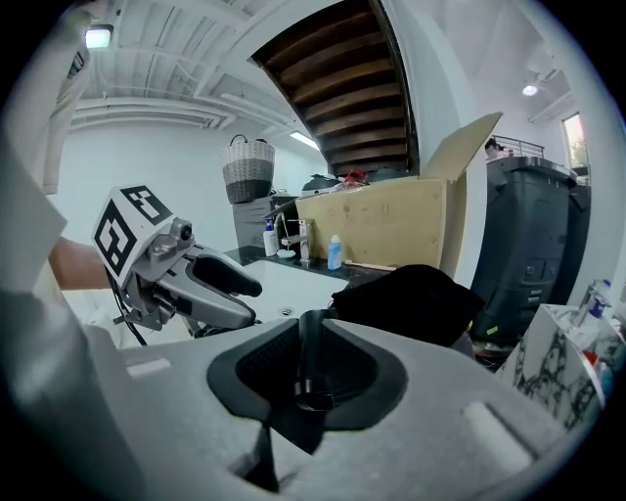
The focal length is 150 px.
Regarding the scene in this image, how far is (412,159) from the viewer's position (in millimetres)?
1624

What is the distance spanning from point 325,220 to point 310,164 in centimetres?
355.9

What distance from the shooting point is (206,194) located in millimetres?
1979

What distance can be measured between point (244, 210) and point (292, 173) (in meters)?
2.515

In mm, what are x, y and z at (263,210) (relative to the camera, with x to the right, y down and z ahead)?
(-301, -240, 930)

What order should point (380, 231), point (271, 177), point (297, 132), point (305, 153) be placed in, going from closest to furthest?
1. point (380, 231)
2. point (271, 177)
3. point (297, 132)
4. point (305, 153)

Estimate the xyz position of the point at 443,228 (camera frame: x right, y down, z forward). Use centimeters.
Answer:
(37.0, -5.3, 32.9)

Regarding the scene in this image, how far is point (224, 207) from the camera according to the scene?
7.334 feet

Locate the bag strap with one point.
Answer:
[306,369]

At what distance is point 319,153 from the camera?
3.627m

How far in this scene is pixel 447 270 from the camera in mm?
539

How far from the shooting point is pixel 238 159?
2.774 ft

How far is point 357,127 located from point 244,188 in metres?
1.606

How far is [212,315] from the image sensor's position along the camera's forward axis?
118 mm

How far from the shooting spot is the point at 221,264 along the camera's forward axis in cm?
18.5

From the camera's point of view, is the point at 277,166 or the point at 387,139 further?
the point at 277,166

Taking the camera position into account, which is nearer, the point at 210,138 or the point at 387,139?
the point at 387,139

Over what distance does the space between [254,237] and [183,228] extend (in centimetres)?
95.4
